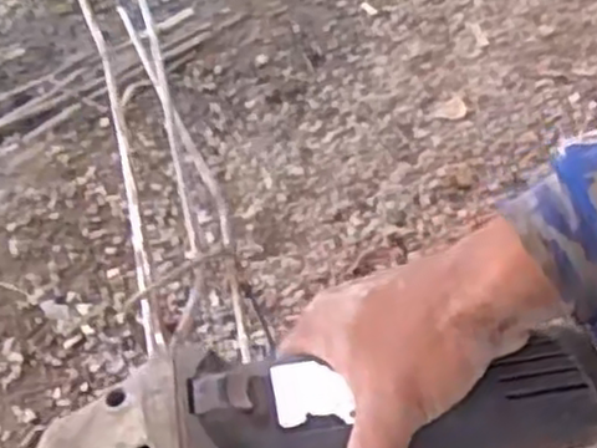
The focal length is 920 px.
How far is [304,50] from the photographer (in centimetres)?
97.1

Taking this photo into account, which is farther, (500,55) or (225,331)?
(500,55)

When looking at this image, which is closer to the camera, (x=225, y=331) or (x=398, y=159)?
(x=225, y=331)

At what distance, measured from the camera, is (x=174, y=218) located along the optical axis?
78.2cm

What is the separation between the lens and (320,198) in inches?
30.85

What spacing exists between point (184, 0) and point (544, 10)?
39.5 centimetres

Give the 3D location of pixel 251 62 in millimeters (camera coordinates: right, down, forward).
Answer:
(-48, -166, 964)

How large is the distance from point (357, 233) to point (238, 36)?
1.144 feet

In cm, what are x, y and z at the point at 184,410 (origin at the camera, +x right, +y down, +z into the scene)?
(-4.8, 7.9, 38.3)

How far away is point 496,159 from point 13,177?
0.430 meters

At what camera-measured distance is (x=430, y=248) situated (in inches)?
28.90

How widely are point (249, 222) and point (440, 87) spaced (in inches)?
9.97

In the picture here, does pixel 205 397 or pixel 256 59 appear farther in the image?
pixel 256 59

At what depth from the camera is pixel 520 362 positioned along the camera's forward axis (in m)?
0.406

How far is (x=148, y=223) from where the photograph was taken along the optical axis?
0.779m

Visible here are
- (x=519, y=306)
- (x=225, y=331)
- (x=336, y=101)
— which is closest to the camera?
(x=519, y=306)

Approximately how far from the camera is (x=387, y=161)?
81.5 centimetres

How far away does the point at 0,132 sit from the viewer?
2.869 ft

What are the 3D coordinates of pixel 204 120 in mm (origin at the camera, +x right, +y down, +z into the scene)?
(-89, -98, 885)

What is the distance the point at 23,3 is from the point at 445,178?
21.75 inches

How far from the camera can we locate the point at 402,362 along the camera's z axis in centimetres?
36.9

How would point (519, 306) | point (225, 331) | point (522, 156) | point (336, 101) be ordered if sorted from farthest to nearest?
point (336, 101), point (522, 156), point (225, 331), point (519, 306)

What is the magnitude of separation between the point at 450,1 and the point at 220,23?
0.253 m
